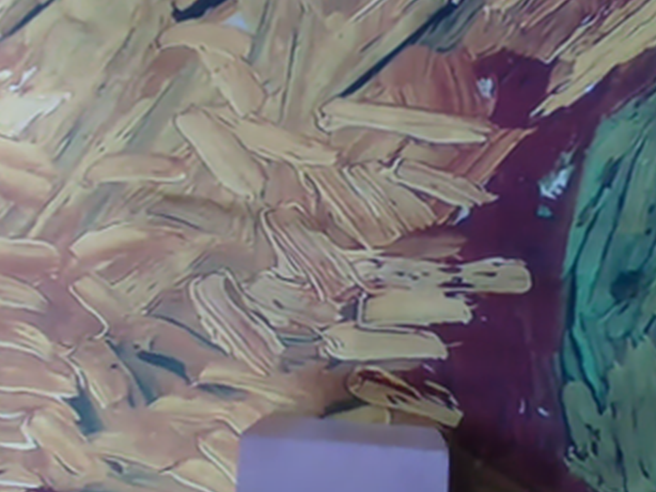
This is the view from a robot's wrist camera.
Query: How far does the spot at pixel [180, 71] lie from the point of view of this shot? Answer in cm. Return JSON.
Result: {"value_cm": 34.0}
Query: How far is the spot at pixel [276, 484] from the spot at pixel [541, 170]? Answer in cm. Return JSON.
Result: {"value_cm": 14.1}
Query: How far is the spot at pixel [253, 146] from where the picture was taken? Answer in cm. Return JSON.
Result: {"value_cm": 33.5}
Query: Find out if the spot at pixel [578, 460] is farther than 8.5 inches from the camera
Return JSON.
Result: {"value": true}
